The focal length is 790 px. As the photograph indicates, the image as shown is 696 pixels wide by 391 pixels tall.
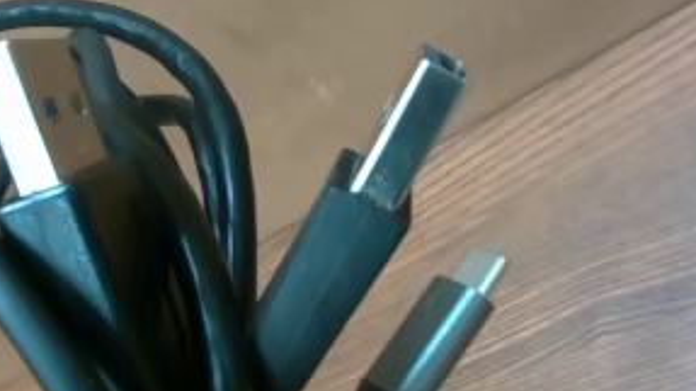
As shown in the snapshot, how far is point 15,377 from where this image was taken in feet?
2.650

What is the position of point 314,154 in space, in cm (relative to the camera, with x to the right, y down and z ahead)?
(-2.7, -3.0, 57.9)

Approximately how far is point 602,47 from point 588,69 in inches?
0.64

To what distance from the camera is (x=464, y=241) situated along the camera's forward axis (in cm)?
55.3

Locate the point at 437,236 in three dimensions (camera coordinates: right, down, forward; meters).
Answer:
(0.060, 0.029, 0.566)

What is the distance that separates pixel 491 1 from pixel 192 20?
178mm

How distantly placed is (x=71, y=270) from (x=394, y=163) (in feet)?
0.112

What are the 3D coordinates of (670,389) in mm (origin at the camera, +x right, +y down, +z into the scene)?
(169, 104, 450)

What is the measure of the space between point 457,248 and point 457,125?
9.1 centimetres

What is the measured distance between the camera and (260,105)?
524 millimetres

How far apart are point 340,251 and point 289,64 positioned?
1.391 feet

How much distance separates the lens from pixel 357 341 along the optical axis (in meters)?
0.575

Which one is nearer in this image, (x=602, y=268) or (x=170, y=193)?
(x=170, y=193)

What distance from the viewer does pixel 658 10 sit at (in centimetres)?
52.1

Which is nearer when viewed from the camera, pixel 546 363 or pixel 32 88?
pixel 32 88

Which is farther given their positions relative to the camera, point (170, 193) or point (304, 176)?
point (304, 176)

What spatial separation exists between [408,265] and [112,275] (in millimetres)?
504

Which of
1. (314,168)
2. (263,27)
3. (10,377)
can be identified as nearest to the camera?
(263,27)

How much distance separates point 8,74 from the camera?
7.5cm

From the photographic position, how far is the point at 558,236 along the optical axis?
0.516m

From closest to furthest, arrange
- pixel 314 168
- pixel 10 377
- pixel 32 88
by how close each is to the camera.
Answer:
pixel 32 88 → pixel 314 168 → pixel 10 377

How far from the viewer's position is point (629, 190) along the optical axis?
50.1 centimetres

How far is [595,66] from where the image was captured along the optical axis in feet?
1.780
